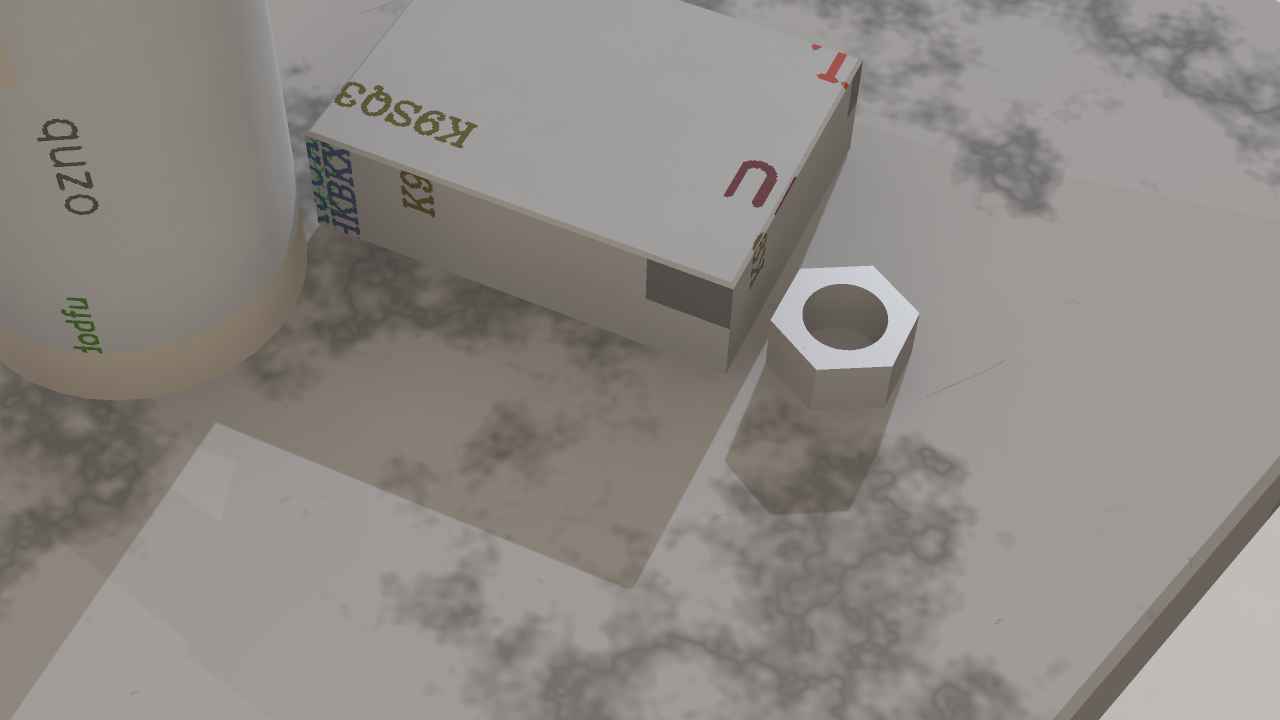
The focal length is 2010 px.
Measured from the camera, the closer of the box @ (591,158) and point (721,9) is the box @ (591,158).
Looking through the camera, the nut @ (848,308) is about 405 mm away.
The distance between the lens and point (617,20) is 424 mm.
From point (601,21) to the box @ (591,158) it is 40 mm.
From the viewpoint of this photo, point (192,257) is 371 mm away.
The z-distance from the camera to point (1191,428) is 396 mm.
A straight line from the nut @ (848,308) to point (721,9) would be 98 mm long.
